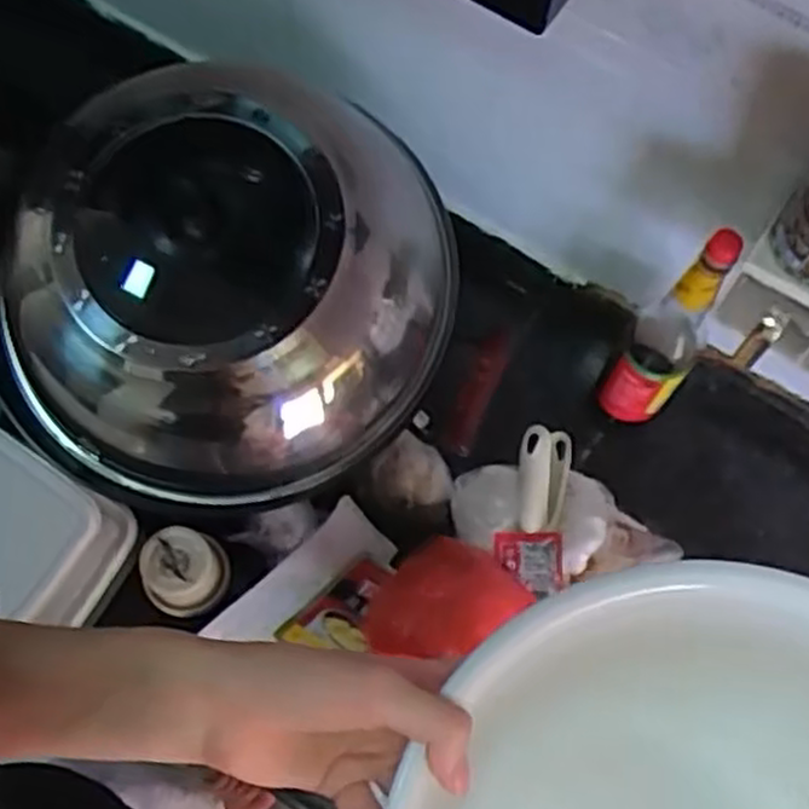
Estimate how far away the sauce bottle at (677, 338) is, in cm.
77.8
